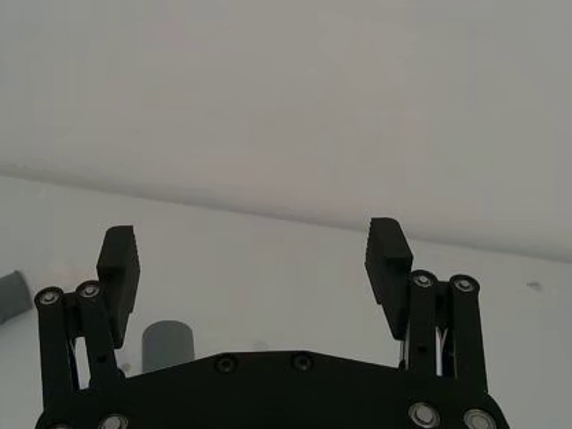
Q1. the depth at the surface at (x=195, y=98)? (Unit: inches) Number only.
A1. 16.4

Q2. The surface at (x=513, y=99) is how far from the camera? (Unit: inches) Number only.
A2. 15.3

Q3. Given the surface at (x=120, y=175) and the surface at (x=510, y=51), return the one closer to the camera.
A3. surface at (x=510, y=51)

